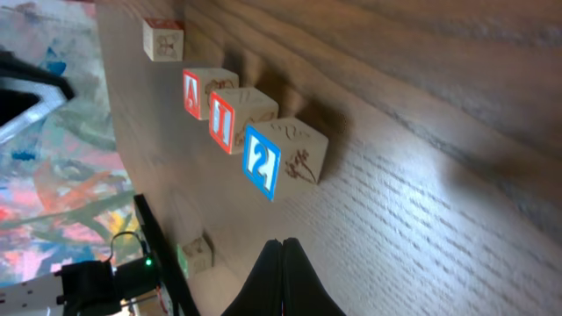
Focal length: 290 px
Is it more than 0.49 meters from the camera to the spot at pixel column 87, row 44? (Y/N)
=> Y
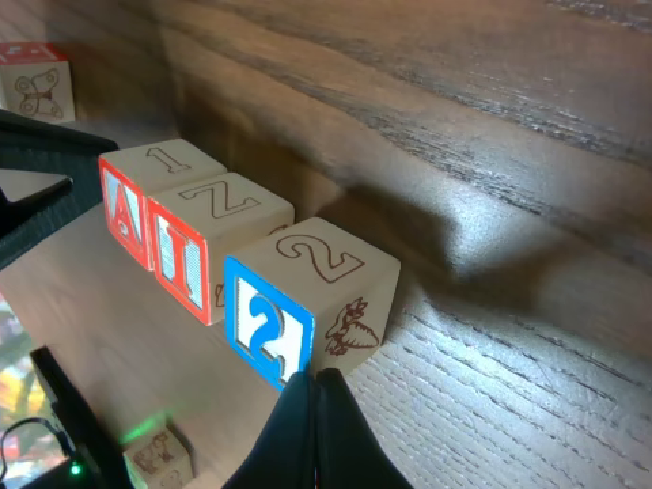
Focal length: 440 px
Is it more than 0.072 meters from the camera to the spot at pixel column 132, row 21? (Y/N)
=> Y
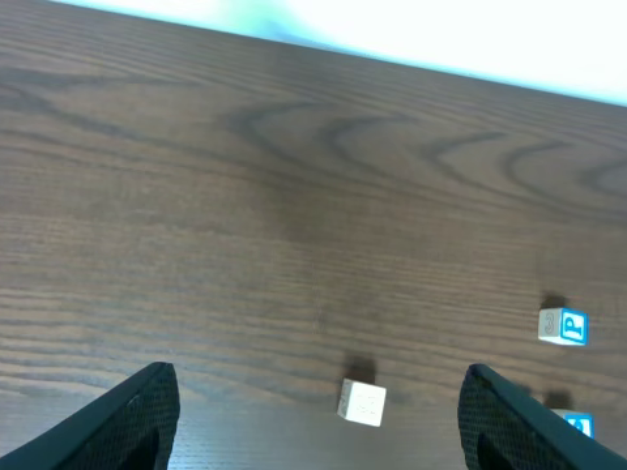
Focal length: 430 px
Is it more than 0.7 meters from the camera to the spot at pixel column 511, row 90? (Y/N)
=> N
